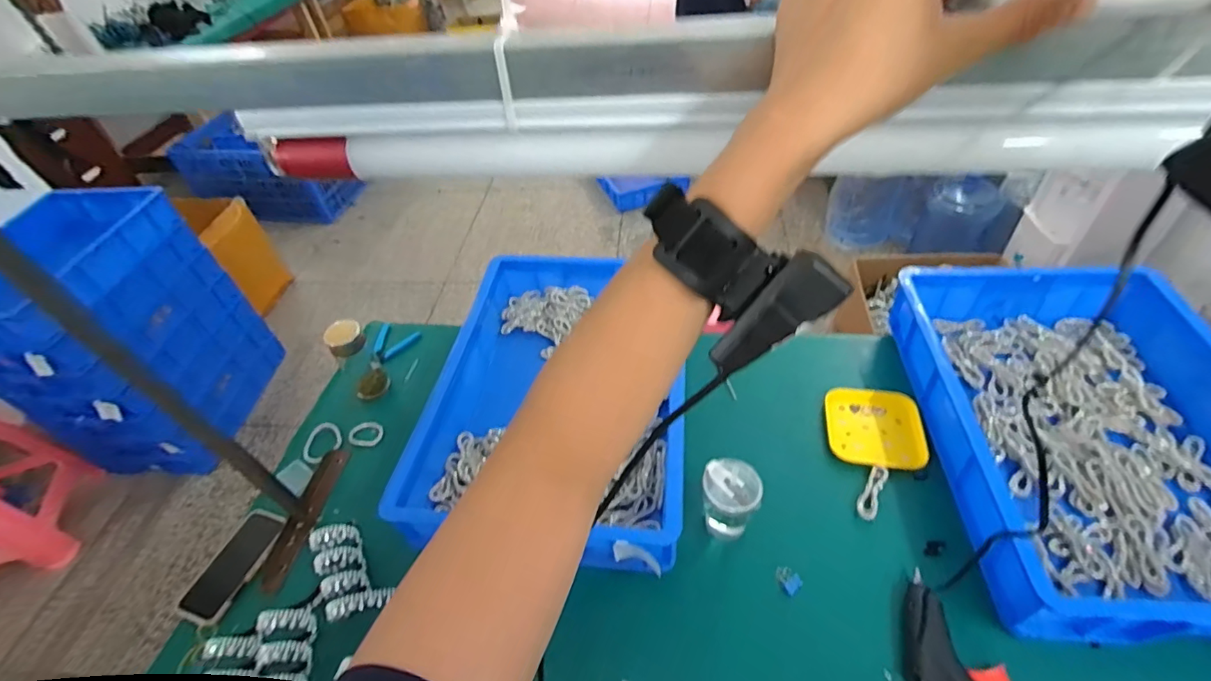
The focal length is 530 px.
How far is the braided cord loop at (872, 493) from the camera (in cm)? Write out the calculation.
Endpoints: (879, 466), (863, 520)
True span ≈ 8.3 cm
Apparent span = sqrt((879 - 863)^2 + (520 - 466)^2) = 56 px
Depth = focal length * true span / apparent span = 530 * 8.3 / 56 = 78.6 cm
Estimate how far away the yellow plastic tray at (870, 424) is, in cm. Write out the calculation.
Endpoints: (826, 433), (925, 433)
True span ≈ 15.9 cm
Apparent span = 925 - 826 = 99 px
Depth = focal length * true span / apparent span = 530 * 15.9 / 99 = 85.1 cm
